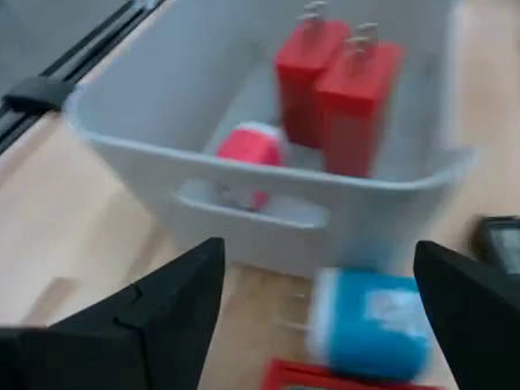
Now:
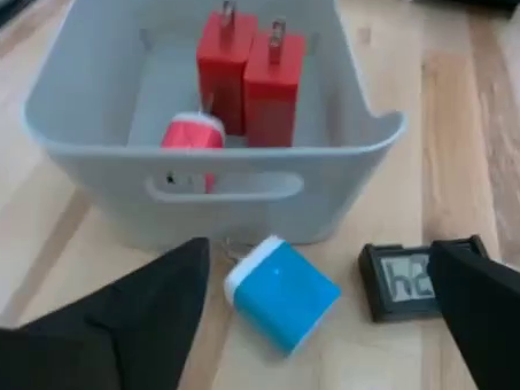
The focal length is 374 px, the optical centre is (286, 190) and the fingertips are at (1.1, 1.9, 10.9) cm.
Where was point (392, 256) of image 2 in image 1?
[508, 228]
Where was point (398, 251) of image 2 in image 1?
[512, 224]
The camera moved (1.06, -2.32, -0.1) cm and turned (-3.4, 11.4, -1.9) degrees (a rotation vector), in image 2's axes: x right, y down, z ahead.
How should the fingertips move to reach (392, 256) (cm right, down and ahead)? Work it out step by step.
In image 1: (508, 228)
Lens distortion: small
With the camera's turn undone = (508, 228) rotated by (3.4, -11.4, 1.9) degrees = (415, 209)
Shift in y = 209 - 256 = -47 px
Pixels from centre = 209 - 190 = 19 px
Depth = (focal length · move down - pixels from centre · move ahead) / shift = (374 · (-2.32) - 19 · (-0.1)) / (-47) = (-867.68 - (-1.9)) / (-47) = -865.78 / (-47) = 18.4 cm
Right of the camera = (x - centre x) · depth / focal length = (392 - 286) · 18.4 / 374 = 5.2 cm
Down from the camera = (y - centre y) · depth / focal length = (256 - 190) · 18.4 / 374 = 3.2 cm
From the fingertips = (right, down, depth) - fingertips = (5.2, 3.2, 18.4) - (1.1, 1.9, 10.9) = (4.1, 1.3, 7.5) cm
Would closing now pinch that exact spot? no
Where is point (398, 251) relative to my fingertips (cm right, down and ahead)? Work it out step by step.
In image 1: (512, 224)
Lens distortion: small
With the camera's turn undone = (512, 224) rotated by (3.4, -11.4, 1.9) degrees = (419, 205)
Shift in y = 205 - 251 = -46 px
Pixels from centre = 205 - 190 = 15 px
Depth = (focal length · move down - pixels from centre · move ahead) / shift = (374 · (-2.32) - 15 · (-0.1)) / (-46) = (-867.68 - (-1.5)) / (-46) = -866.18 / (-46) = 18.8 cm
Right of the camera = (x - centre x) · depth / focal length = (398 - 286) · 18.8 / 374 = 5.6 cm
Down from the camera = (y - centre y) · depth / focal length = (251 - 190) · 18.8 / 374 = 3.1 cm
From the fingertips = (right, down, depth) - fingertips = (5.6, 3.1, 18.8) - (1.1, 1.9, 10.9) = (4.5, 1.2, 7.9) cm
Would closing now pinch that exact spot? no
